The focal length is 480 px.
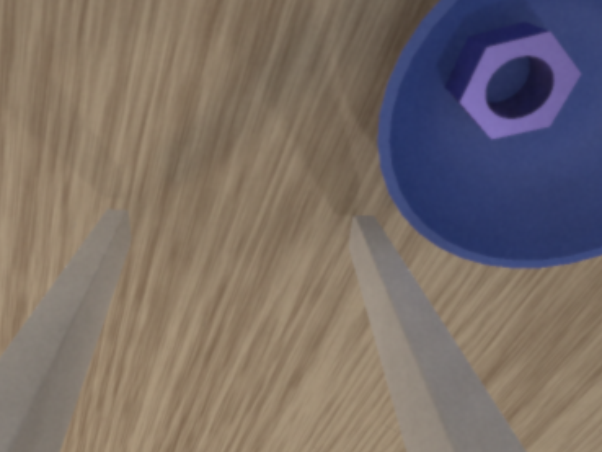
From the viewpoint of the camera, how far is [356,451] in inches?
9.66

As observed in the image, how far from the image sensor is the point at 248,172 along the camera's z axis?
160 mm

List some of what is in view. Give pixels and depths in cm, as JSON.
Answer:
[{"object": "nut", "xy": [532, 93], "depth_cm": 13.8}]

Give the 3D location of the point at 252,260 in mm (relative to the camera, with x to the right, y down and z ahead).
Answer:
(-19, 12, 180)

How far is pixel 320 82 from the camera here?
0.14m

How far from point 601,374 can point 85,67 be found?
0.23 metres

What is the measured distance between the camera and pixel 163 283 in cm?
18.5

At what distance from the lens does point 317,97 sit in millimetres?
146

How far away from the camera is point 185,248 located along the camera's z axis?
176 mm

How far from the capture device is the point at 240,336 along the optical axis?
0.20m

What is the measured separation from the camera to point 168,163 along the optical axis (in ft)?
0.51

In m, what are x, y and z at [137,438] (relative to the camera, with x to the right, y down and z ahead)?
(-0.080, 0.103, 0.237)
